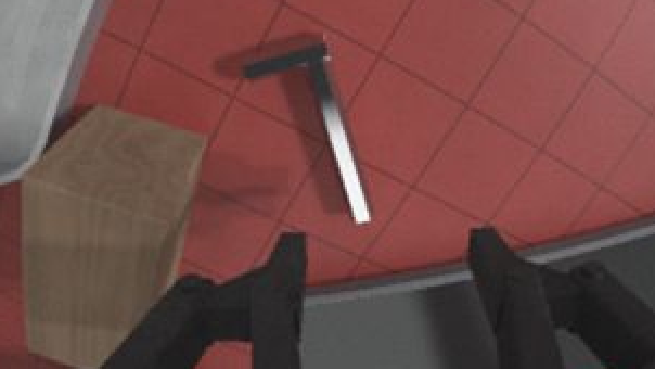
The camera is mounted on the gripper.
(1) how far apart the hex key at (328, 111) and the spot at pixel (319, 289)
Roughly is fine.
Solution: about 6 centimeters
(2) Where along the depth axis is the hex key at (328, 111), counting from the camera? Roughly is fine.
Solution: about 13 centimeters
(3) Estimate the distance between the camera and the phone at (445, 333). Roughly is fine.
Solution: about 16 centimeters
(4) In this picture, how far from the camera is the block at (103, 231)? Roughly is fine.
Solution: about 10 centimeters
